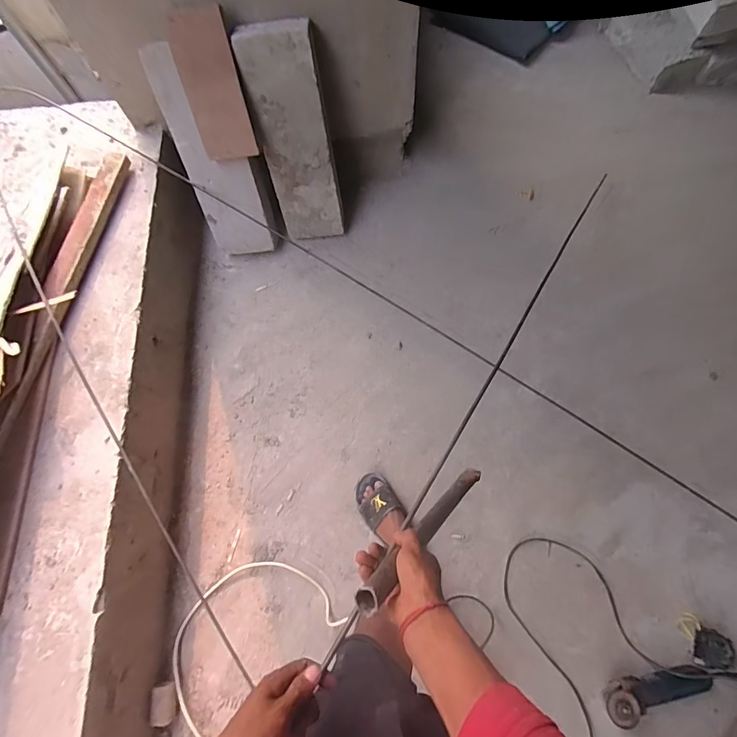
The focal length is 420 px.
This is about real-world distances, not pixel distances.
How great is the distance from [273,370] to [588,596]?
1104mm

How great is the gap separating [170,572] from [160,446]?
0.351 meters

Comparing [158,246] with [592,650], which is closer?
[592,650]

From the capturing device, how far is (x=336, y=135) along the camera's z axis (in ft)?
4.449

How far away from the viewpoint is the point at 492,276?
1.391 metres

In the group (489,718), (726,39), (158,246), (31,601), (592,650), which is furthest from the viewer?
(726,39)

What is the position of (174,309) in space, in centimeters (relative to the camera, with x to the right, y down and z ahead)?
(-61.4, -18.7, 133.8)

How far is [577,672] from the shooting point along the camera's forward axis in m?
1.034

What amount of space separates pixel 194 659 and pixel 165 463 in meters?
0.515

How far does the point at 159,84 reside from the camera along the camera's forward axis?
3.500 ft

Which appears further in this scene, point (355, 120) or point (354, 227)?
point (354, 227)

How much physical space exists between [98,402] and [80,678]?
584mm

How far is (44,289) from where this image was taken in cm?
108.0

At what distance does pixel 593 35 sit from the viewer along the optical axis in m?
1.631

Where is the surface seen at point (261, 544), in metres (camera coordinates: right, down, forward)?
(-0.303, 0.501, 1.201)

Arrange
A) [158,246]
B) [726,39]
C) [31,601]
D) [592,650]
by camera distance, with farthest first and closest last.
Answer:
[726,39] > [158,246] > [592,650] > [31,601]

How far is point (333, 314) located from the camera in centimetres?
142.2

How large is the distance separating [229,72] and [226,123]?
0.119 m

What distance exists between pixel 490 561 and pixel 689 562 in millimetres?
544

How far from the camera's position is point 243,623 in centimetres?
113.1

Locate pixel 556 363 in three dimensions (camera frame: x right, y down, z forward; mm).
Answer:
(590, -15, 1314)

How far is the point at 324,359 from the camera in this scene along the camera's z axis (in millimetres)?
1364

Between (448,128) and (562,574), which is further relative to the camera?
(448,128)
